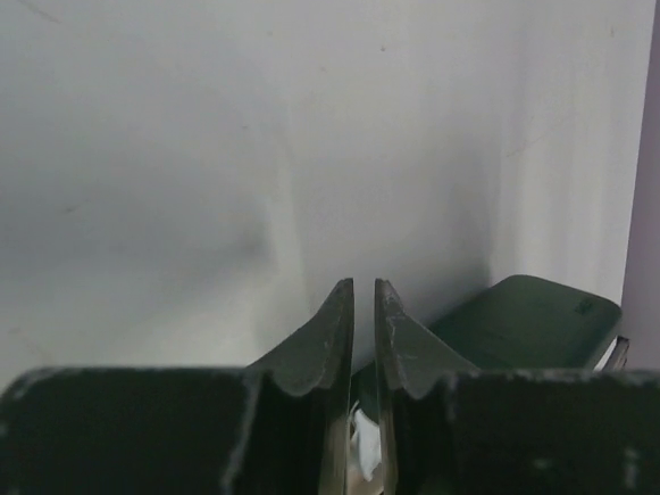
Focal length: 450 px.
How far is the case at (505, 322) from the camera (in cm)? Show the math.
Real size ~ 10.1 cm
Endpoints: (433, 322), (619, 322)
Size in the image = 619 - 433 = 186 px
Distance from the camera = focal length * real size / size in the image = 450 * 10.1 / 186 = 24.4 cm
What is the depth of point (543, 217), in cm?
36.1
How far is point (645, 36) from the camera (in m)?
0.51
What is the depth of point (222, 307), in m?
0.15
